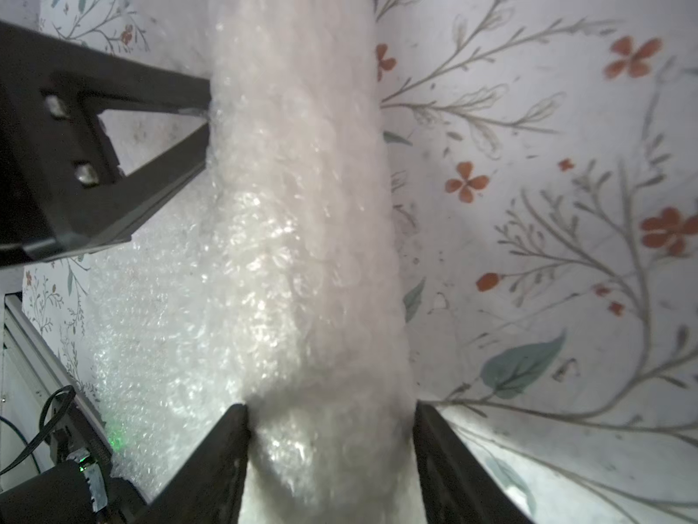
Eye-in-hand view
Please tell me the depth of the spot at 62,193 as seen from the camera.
0.086 m

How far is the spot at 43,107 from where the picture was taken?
0.085 m

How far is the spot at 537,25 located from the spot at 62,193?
0.165 m

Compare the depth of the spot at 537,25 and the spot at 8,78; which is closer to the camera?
the spot at 8,78

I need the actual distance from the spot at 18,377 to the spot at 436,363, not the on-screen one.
0.566 m

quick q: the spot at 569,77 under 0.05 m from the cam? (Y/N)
N

